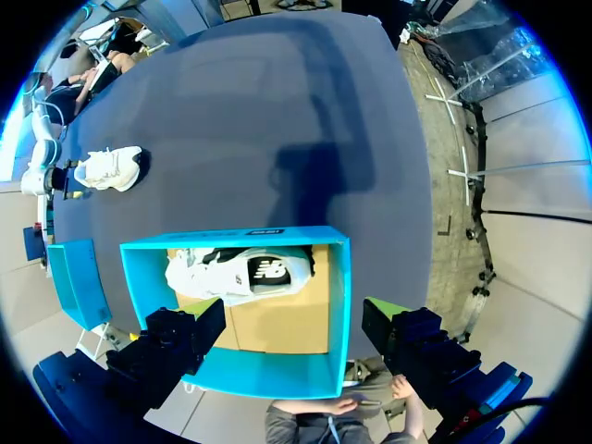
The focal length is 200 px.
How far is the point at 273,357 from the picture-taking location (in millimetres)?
374

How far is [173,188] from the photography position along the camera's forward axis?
0.369 metres

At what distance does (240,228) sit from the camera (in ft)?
1.207

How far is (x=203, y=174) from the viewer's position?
1.191ft

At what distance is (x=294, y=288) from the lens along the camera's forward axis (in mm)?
266

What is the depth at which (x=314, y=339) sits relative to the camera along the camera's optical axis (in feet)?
1.239

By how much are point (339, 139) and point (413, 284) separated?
0.349 m

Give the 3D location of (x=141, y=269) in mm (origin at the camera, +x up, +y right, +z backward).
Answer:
(-84, -297, -289)

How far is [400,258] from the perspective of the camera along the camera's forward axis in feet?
1.185

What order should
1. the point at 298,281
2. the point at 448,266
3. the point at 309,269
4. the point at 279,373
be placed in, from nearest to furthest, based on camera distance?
the point at 298,281 → the point at 309,269 → the point at 279,373 → the point at 448,266

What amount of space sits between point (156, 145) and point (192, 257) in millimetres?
301

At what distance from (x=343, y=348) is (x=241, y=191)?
0.323 m

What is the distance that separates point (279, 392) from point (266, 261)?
10.24 inches

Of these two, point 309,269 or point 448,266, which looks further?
point 448,266

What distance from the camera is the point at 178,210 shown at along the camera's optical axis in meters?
0.372

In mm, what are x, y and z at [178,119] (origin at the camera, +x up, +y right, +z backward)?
(253, -274, -355)

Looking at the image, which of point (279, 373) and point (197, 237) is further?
point (279, 373)

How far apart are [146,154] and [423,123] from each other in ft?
5.045

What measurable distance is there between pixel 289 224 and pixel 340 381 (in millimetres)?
302

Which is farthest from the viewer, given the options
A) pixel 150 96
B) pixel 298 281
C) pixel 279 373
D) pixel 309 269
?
pixel 150 96

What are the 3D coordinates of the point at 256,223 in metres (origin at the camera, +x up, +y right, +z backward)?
(0.005, -0.072, -0.367)

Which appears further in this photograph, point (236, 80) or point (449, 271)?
point (449, 271)

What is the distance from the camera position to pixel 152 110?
354mm
